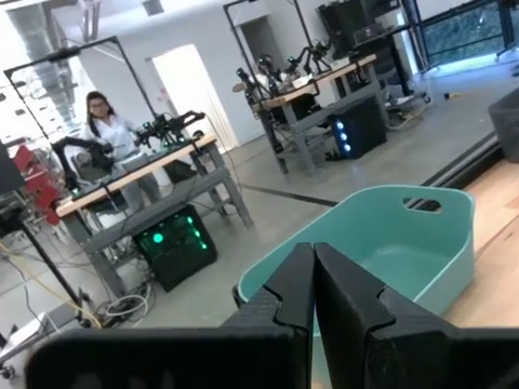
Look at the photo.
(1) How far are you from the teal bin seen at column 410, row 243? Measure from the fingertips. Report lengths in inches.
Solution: roughly 12.6 in
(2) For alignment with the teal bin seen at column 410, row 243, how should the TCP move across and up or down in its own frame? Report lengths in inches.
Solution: 5.4 in right; 5.1 in down
